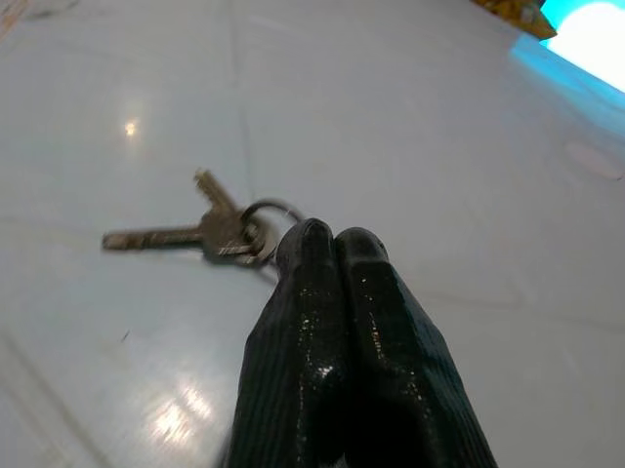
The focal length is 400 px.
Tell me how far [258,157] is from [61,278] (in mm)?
89

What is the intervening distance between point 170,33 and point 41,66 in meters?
0.079

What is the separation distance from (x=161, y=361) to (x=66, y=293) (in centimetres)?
3.2

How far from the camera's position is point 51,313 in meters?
0.102

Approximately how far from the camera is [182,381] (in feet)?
0.328

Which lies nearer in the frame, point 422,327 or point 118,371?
point 422,327

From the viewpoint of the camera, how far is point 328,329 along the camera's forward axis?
0.203ft

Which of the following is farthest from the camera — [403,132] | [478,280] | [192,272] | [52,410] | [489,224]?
[403,132]

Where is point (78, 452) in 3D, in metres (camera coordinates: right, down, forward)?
(-0.048, 0.047, 0.084)

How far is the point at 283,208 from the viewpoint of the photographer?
0.498 feet

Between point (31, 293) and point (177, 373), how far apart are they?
44 mm

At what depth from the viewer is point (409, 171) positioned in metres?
0.206

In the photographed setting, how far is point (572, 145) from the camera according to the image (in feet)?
1.048

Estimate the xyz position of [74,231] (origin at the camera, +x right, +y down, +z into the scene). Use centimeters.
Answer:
(-7.1, 0.1, 12.1)

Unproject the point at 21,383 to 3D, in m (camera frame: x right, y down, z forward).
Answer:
(-0.064, 0.035, 0.090)

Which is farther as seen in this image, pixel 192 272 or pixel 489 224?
pixel 489 224

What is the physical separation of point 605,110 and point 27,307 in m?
0.541

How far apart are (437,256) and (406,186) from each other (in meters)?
0.044

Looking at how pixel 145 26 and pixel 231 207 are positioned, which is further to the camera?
pixel 145 26

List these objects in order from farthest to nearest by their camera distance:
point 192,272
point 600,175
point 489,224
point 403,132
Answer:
point 600,175, point 403,132, point 489,224, point 192,272

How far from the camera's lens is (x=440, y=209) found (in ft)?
0.622

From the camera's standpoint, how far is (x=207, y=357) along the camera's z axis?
0.346 ft

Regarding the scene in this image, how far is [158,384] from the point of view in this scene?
98mm
